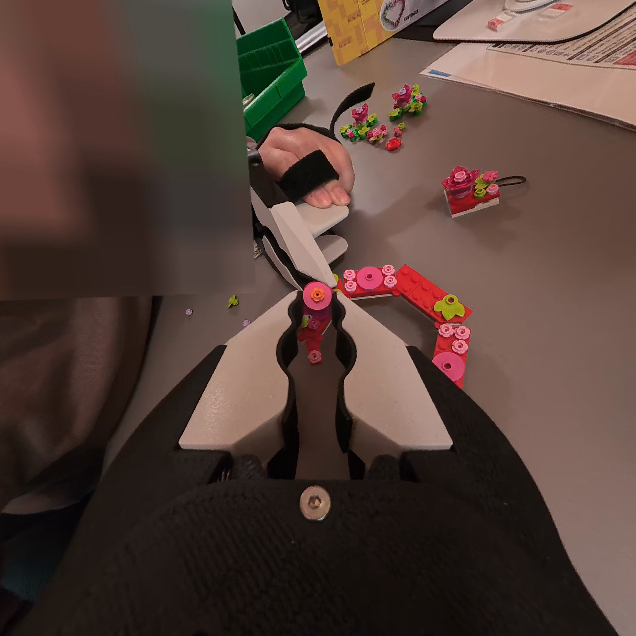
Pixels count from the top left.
The estimated depth of the surface at <369, 369> from the camera is 3.4 inches.
The surface at <150, 419> appears at a camera distance of 2.8 inches.
Looking through the camera, the surface at <541, 573> is about 1.7 inches away.
The surface at <580, 345> is at a depth of 5.4 inches.
The distance separating the surface at <632, 170> and the surface at <517, 218> is roughly 2.6 inches.
In the depth comparison of the surface at <128, 310> and the surface at <517, 218>, the closer one is the surface at <517, 218>.
The distance from the camera to the surface at <632, 170> is 6.7 inches.
